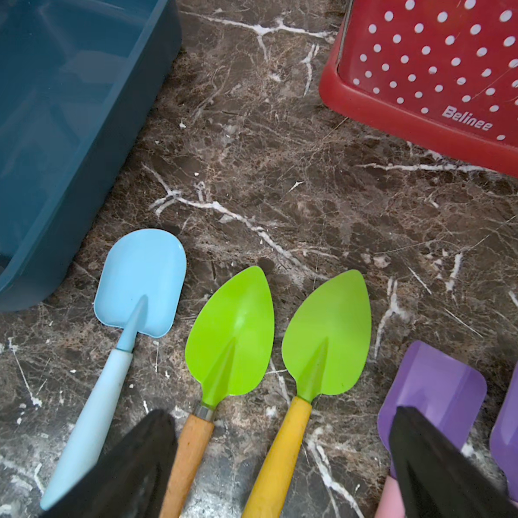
Horizontal alignment with the orange handle @ (230, 331) requires moving which way, left or right?
=> left
How much left-right adjustment before the fingers are lined up with the yellow handle @ (281, 462)? No need to be exact.
=> left by 2 mm
Is it a move to the right to line the TCP up with the light blue shovel @ (139, 283)? (yes/no)
=> no
How far must I push the gripper forward so the fingertips line up with the light blue shovel @ (139, 283)? No need to be exact.
=> roughly 162 mm
Project the fingertip-to-orange handle @ (230, 331) vector onto the approach axis: how long is it? No need to be exact.
=> roughly 139 mm
